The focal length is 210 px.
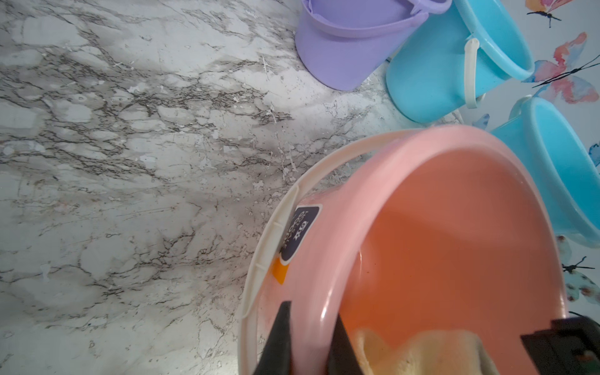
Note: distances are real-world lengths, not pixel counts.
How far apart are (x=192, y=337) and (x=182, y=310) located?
0.086 feet

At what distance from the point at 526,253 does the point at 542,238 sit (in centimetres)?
1.5

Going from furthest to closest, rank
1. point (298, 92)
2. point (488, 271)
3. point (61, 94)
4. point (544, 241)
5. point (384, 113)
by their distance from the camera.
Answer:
1. point (384, 113)
2. point (298, 92)
3. point (61, 94)
4. point (488, 271)
5. point (544, 241)

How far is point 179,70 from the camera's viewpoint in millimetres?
285

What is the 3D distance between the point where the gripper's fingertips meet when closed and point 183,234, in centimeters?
19.0

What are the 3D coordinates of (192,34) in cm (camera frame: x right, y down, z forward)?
(-16.2, -21.7, 30.9)

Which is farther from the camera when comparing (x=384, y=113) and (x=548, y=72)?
(x=548, y=72)

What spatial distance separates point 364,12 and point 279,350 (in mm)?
348

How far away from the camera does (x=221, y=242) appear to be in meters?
0.246

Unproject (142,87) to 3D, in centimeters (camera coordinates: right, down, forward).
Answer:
(-19.7, -11.9, 25.8)

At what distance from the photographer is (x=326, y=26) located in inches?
11.74

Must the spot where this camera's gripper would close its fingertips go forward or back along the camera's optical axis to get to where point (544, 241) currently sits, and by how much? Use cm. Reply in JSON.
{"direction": "forward", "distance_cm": 5.3}

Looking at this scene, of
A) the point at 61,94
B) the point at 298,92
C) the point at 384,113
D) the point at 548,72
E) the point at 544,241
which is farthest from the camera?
the point at 548,72

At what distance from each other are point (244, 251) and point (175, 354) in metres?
0.108

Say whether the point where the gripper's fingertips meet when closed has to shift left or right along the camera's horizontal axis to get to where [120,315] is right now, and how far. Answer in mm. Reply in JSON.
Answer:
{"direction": "left", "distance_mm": 168}

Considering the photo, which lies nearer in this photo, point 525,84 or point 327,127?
point 327,127

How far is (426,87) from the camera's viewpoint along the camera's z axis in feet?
1.349

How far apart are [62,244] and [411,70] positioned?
1.839 ft

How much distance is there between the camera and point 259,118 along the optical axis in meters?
0.316

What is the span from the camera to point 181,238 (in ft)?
0.754

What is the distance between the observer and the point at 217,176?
0.871ft

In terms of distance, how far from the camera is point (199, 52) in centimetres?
30.5

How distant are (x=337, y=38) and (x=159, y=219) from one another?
32.8 centimetres

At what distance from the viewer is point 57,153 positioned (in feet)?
0.677

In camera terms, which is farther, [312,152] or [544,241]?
[312,152]

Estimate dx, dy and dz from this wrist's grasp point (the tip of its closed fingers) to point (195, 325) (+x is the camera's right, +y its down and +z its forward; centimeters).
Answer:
(-10.9, 7.8, 11.9)

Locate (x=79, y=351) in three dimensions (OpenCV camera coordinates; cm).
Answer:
(-18.8, 12.6, 17.6)
